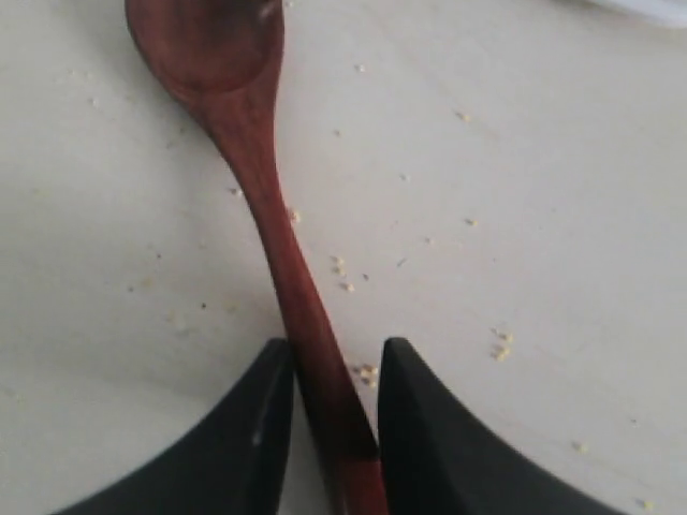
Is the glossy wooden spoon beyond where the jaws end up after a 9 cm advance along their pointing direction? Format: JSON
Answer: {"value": false}
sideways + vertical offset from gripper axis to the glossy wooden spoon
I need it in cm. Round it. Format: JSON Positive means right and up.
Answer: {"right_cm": -3, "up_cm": 7}
